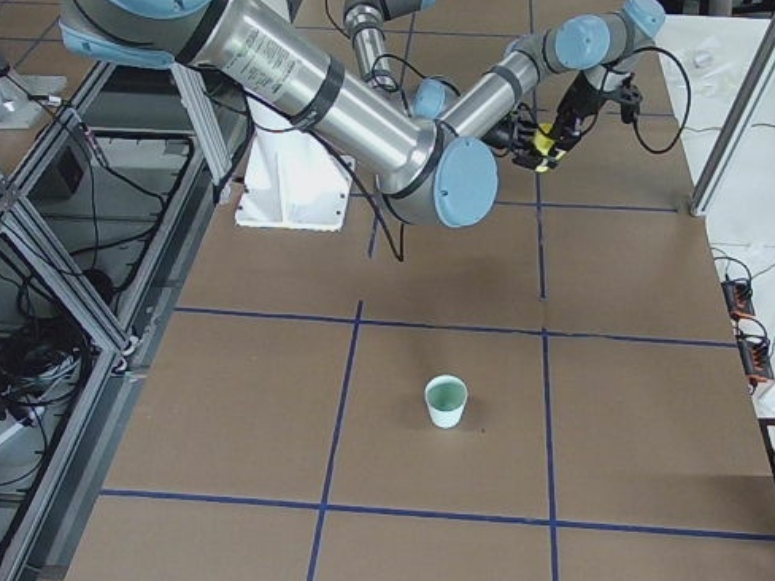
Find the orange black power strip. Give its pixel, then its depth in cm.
(750, 338), 129.8 cm
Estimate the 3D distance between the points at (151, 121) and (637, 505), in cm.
307.4
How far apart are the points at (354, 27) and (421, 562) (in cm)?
121.9
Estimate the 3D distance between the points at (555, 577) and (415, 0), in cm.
135.1
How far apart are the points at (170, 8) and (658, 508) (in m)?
0.996
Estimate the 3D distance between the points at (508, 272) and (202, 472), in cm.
76.3
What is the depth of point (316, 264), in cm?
135.0
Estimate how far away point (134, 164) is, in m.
2.676
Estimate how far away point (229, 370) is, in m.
1.185
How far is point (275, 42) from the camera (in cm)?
62.1
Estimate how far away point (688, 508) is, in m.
1.025
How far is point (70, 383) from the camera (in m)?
2.003
